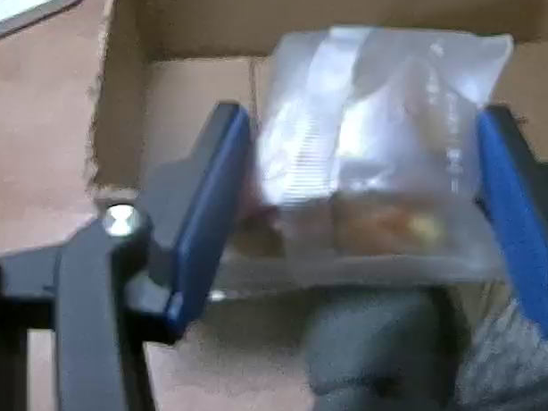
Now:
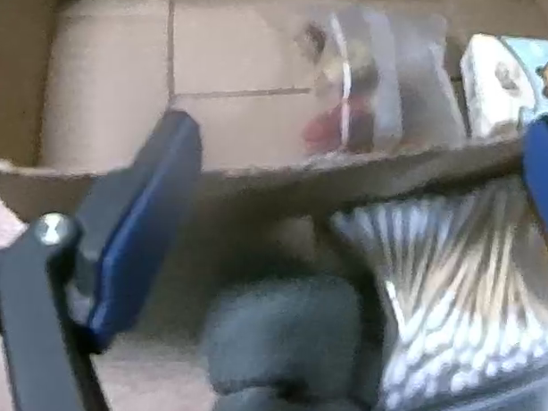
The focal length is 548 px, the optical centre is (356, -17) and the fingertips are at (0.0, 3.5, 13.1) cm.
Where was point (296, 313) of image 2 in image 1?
[384, 321]
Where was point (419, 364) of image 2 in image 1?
[487, 363]
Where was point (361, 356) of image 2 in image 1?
[438, 357]
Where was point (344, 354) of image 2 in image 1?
[424, 354]
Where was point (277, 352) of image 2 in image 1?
[367, 354]
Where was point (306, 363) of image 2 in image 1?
[392, 362]
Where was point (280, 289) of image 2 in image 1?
[368, 301]
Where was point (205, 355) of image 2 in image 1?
[304, 363]
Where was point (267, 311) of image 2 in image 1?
[357, 319]
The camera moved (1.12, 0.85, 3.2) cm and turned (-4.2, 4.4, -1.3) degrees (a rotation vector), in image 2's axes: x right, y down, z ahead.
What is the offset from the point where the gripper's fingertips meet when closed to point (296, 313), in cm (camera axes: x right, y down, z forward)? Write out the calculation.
Match in image 1: (384, 321)
Lens distortion: too large to triangulate
Depth ≈ 13.6 cm
Right of the camera ≈ -1.7 cm
Down from the camera ≈ 9.4 cm
From the fingertips = (right, down, depth) − fingertips = (-1.7, 9.4, 13.6) − (0.0, 3.5, 13.1) = (-1.7, 5.9, 0.5) cm
If I closed now, would that point be between the fingertips? no
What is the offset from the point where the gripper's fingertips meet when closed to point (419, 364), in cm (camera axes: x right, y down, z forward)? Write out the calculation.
Match in image 1: (487, 363)
Lens distortion: too large to triangulate
Depth ≈ 13.0 cm
Right of the camera ≈ 1.8 cm
Down from the camera ≈ 11.0 cm
From the fingertips = (right, down, depth) − fingertips = (1.8, 11.0, 13.0) − (0.0, 3.5, 13.1) = (1.8, 7.5, -0.1) cm
If I closed now, would that point be between the fingertips? no
